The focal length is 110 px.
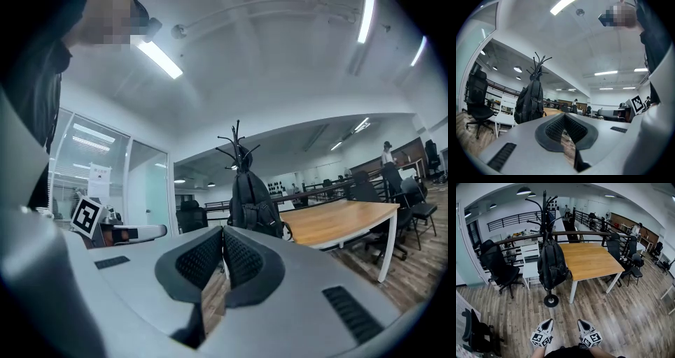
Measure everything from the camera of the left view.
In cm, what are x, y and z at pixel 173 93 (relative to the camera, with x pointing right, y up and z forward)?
(-116.0, 187.6, 186.8)

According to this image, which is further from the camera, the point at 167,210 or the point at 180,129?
the point at 180,129

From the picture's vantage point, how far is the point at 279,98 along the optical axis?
5.540 feet

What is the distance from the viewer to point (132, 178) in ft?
4.994

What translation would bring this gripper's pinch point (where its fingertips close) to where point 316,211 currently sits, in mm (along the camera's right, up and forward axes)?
(1093, -354, 895)

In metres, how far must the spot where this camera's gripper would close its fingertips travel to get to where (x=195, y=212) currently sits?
1.847

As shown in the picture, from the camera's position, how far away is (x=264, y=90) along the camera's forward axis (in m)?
1.838

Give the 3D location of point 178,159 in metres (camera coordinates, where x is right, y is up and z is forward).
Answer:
(-1.104, 0.443, 2.394)

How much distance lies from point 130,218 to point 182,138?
2.096 m

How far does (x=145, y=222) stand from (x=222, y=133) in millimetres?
2299

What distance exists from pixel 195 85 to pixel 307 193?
3.066m

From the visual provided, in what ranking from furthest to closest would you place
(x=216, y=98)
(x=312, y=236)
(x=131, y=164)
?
1. (x=216, y=98)
2. (x=131, y=164)
3. (x=312, y=236)

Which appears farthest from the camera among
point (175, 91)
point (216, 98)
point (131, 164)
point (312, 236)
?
point (216, 98)

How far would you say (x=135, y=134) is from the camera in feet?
5.127

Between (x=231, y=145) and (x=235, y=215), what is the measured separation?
1650mm

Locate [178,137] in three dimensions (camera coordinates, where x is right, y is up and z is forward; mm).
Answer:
(-1206, 1051, 2542)

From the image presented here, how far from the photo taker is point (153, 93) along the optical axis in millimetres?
1603

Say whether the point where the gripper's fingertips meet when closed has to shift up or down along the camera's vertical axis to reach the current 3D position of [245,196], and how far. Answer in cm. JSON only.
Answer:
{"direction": "down", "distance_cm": 6.0}

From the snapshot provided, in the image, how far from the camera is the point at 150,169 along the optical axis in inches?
77.12

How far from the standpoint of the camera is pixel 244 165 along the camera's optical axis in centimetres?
79.3

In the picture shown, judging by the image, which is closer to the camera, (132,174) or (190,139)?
(132,174)

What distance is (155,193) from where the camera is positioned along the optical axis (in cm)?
196.0

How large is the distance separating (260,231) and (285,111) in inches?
81.56

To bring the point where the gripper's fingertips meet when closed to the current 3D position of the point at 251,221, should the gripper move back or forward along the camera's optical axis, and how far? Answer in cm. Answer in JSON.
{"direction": "forward", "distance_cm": 44.6}

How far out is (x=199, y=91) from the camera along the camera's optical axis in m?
1.992

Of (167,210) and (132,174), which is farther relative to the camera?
(167,210)

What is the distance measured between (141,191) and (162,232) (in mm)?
2090
